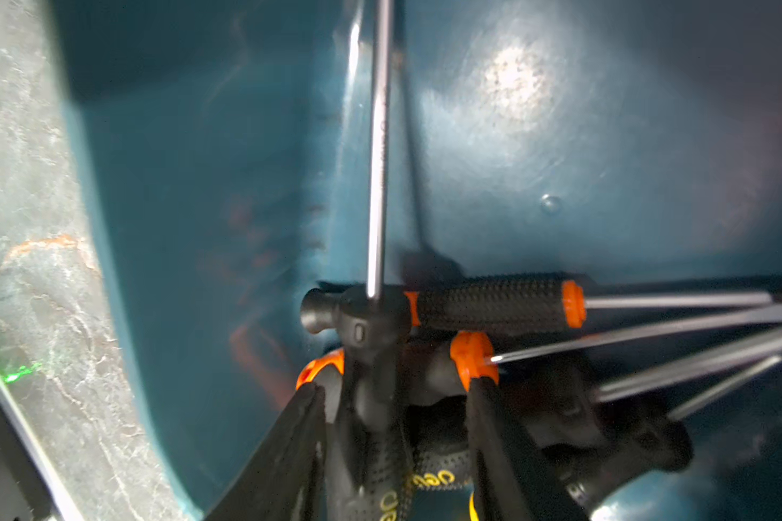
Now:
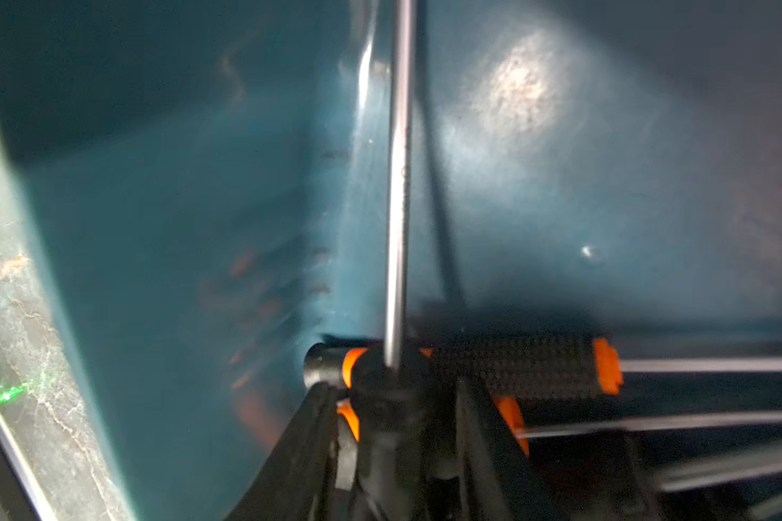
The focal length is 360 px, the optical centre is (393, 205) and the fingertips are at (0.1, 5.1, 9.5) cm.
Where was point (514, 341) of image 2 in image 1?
[489, 283]
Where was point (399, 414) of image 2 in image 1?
[378, 335]
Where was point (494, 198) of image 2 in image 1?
[467, 153]
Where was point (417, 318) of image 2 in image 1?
[399, 266]
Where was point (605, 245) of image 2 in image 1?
[562, 193]
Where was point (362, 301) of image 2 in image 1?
[352, 254]
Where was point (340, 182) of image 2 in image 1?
[334, 144]
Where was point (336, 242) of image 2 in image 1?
[330, 200]
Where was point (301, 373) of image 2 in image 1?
[299, 320]
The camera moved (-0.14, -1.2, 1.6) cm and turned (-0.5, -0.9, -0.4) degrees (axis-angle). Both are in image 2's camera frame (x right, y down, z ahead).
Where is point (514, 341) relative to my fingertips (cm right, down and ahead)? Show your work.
Same point in image 1: (489, 283)
Lens distortion: small
Without the rotation = (489, 283) rotated by (0.5, 0.9, 0.4) degrees = (494, 281)
Shift in y = 281 - 341 = -60 px
Pixels from centre = 281 - 205 = 76 px
Depth = (focal length * move down - pixels from centre * move ahead) / shift = (360 * (-1.2) - 76 * 1.6) / (-60) = (-432 - 121.6) / (-60) = -553.6 / (-60) = 9.2 cm
Right of the camera ≈ 3.1 cm
Down from the camera ≈ 3.3 cm
From the fingertips = (right, down, depth) - fingertips = (3.1, 3.3, 9.2) - (0.1, 5.1, 9.5) = (3.0, -1.8, -0.3) cm
Would closing now pinch that exact spot? maybe
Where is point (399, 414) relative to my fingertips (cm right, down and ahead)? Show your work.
Same point in image 1: (378, 335)
Lens distortion: small
Without the rotation = (378, 335) rotated by (0.5, 0.9, 0.4) degrees = (383, 331)
Shift in y = 331 - 414 = -83 px
Pixels from centre = 331 - 205 = 126 px
Depth = (focal length * move down - pixels from centre * move ahead) / shift = (360 * (-1.2) - 126 * 1.6) / (-83) = (-432 - 201.6) / (-83) = -633.6 / (-83) = 7.6 cm
Right of the camera ≈ 0.1 cm
Down from the camera ≈ 4.2 cm
From the fingertips = (right, down, depth) - fingertips = (0.1, 4.2, 7.6) - (0.1, 5.1, 9.5) = (0.0, -0.9, -1.9) cm
Would closing now pinch that exact spot? maybe
